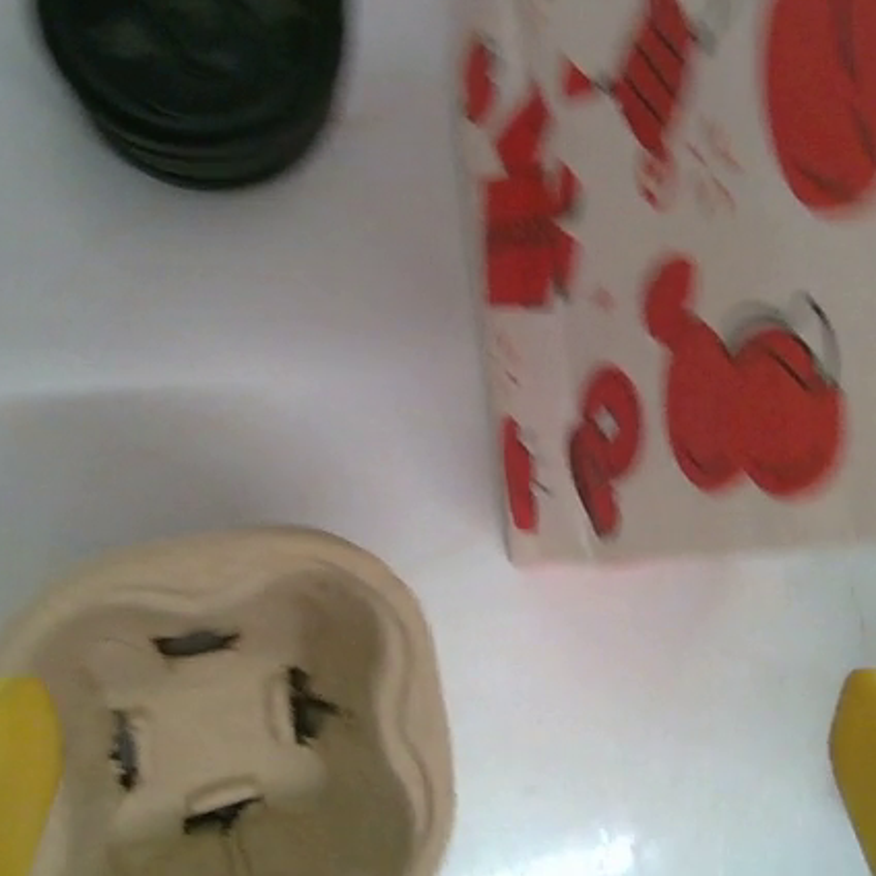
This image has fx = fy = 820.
Carrying the cardboard cup carrier located at <246, 726> to the red-and-white paper bag located at <761, 269> means a horizontal move to the right in the frame.
the on-screen vertical direction for getting the red-and-white paper bag located at <761, 269> to the cardboard cup carrier located at <246, 726> is down
